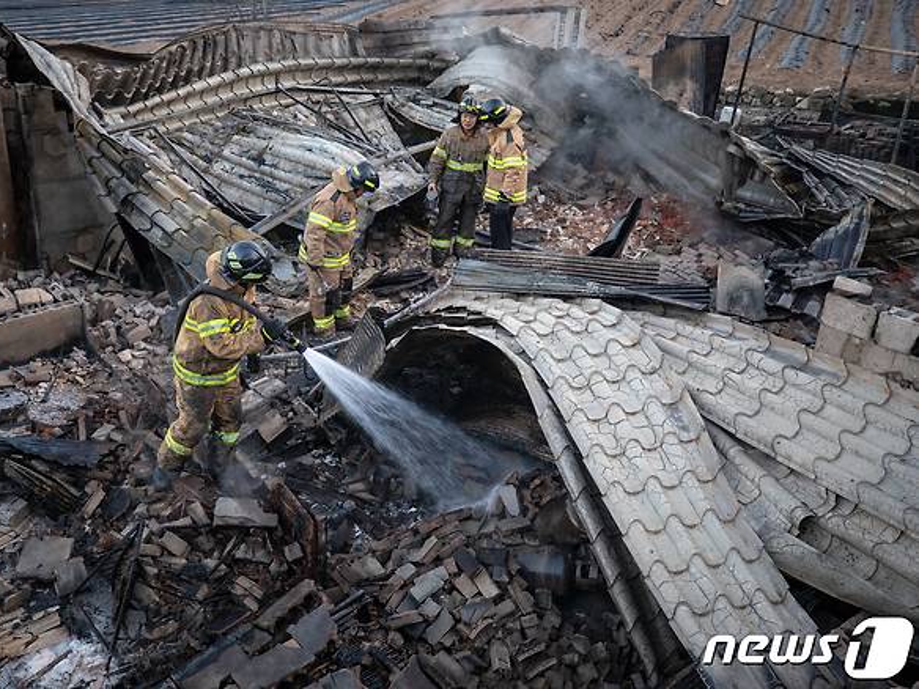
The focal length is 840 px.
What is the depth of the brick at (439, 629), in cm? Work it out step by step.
Edge pixels: (451, 614), (427, 642)
True size ≈ 21.4 cm
Apparent size = √((451 - 427)² + (642 - 614)²) = 37 px
Distance = focal length · true size / apparent size = 840 · 21.4 / 37 = 485.8 cm
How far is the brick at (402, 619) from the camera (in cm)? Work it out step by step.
Edge pixels: (385, 625), (421, 614)
True size ≈ 21.7 cm
Apparent size = √((421 - 385)² + (625 - 614)²) = 38 px
Distance = focal length · true size / apparent size = 840 · 21.7 / 38 = 479.7 cm
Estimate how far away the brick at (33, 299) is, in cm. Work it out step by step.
Edge pixels: (16, 301), (52, 296)
True size ≈ 35.8 cm
Apparent size = √((52 - 16)² + (301 - 296)²) = 36 px
Distance = focal length · true size / apparent size = 840 · 35.8 / 36 = 835.3 cm
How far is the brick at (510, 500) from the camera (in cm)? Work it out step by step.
Edge pixels: (505, 484), (513, 516)
True size ≈ 22.1 cm
Apparent size = √((513 - 505)² + (516 - 484)²) = 33 px
Distance = focal length · true size / apparent size = 840 · 22.1 / 33 = 562.5 cm
